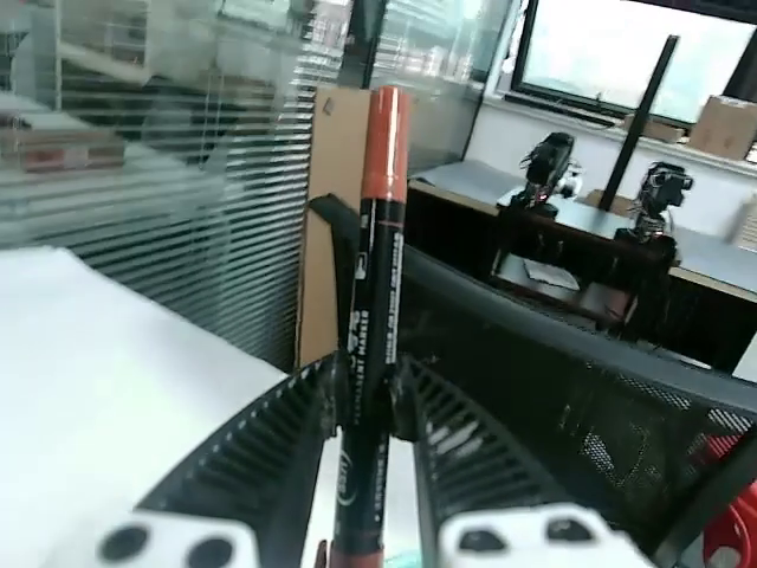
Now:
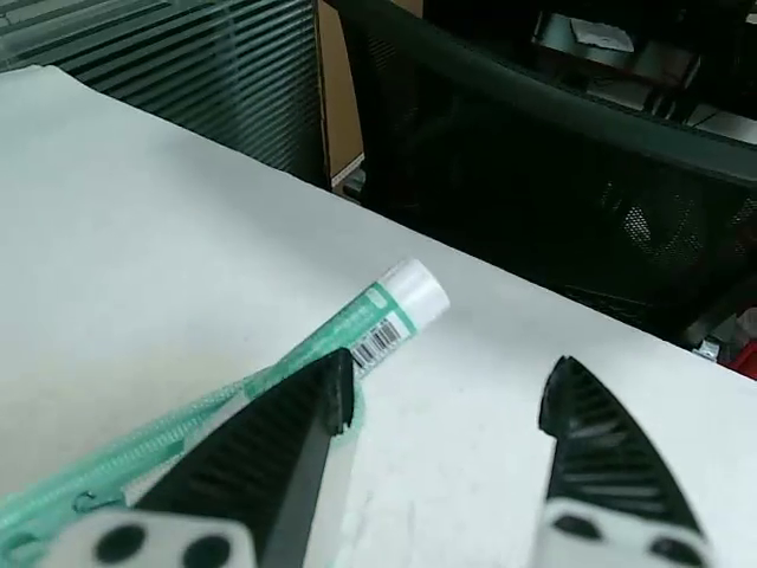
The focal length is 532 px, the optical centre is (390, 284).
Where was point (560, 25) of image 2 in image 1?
[514, 263]
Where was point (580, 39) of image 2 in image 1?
[532, 276]
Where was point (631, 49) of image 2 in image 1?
[576, 287]
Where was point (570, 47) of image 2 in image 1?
[524, 282]
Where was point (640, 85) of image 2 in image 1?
[587, 319]
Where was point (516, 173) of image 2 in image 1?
[482, 380]
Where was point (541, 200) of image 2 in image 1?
[505, 408]
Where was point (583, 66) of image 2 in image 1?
[536, 298]
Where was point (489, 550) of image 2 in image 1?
out of view
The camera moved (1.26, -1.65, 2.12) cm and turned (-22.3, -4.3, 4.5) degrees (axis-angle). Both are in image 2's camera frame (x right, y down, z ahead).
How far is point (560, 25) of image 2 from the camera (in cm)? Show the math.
In image 1: (514, 263)
Lens distortion: small
Corrected for the turn = (514, 263) rotated by (22.3, 4.3, -4.5) degrees = (562, 25)
Parallax in x = 562 - 560 = 2 px, too small to triangulate
Depth by eye ≈ 107.8 cm
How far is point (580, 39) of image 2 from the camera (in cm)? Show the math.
In image 1: (532, 276)
Lens distortion: small
Corrected for the turn = (532, 276) rotated by (22.3, 4.3, -4.5) degrees = (582, 39)
Parallax in x = 582 - 580 = 2 px, too small to triangulate
Depth by eye ≈ 104.9 cm
